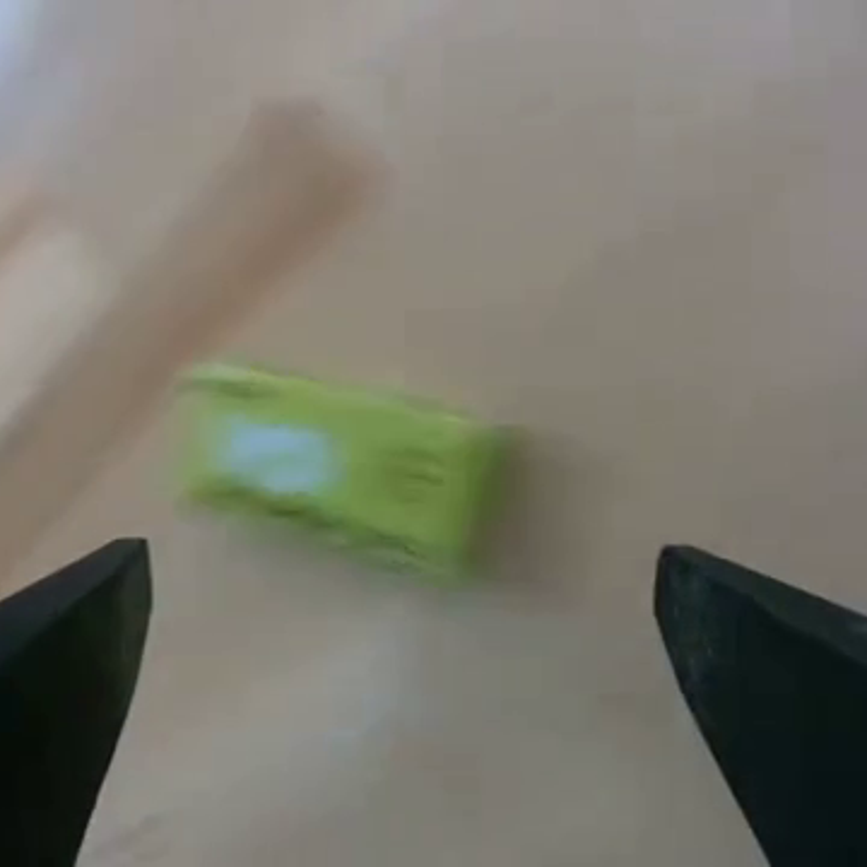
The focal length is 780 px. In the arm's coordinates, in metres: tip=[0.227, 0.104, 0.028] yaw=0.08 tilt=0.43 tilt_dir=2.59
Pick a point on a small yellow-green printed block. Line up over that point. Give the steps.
Small yellow-green printed block: pixel (357, 461)
Where the gripper would land: (452, 532)
Offset right in the image ≈ -0.017 m
Offset up in the image ≈ 0.012 m
Image right, in the arm's axes = (cos(yaw), sin(yaw)) = (cos(0.08), sin(0.08)) = (0.997, 0.080)
Image up, in the arm's axes = (-sin(yaw), cos(yaw)) = (-0.080, 0.997)
Move = offset right · image right + offset up · image up = -0.017 · (0.997, 0.080) + 0.012 · (-0.080, 0.997) = (-0.018, 0.011) m
Target = tip + move = (0.227, 0.104) + (-0.018, 0.011) = (0.209, 0.115) m
Distance to move = √((-0.018)² + 0.011²) = 0.021 m
Lined up already (within 0.02 m)? 0.021 ≥ 0.02, so no
